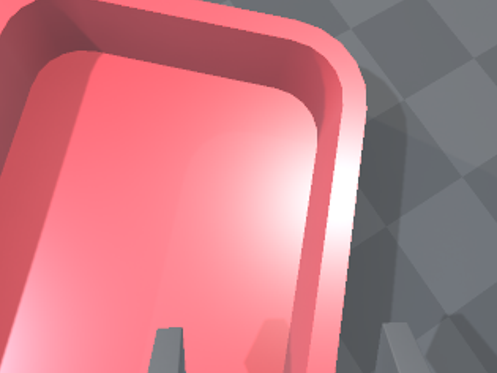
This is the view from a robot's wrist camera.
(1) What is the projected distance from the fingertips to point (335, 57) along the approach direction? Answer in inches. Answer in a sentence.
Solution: The remaining forward travel before the fingers are even with point (335, 57) is 2.2 in.
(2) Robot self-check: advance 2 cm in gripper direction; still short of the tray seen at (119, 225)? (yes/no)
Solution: yes
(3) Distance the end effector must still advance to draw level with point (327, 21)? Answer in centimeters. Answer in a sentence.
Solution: The forward offset of point (327, 21) from the gripper's fingertips along the gripper's pointing direction is 9.9 cm.
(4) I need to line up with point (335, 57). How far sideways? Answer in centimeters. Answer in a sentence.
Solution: For the fingers to line up with point (335, 57), the hand should shift 1.7 cm right.
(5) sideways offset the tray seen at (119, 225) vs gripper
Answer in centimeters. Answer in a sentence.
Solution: The lateral offset of the tray seen at (119, 225) from the gripper fingertips is 3.9 cm left.
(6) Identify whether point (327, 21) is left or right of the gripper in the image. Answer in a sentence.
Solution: Relative to the end effector, point (327, 21) falls on the right.
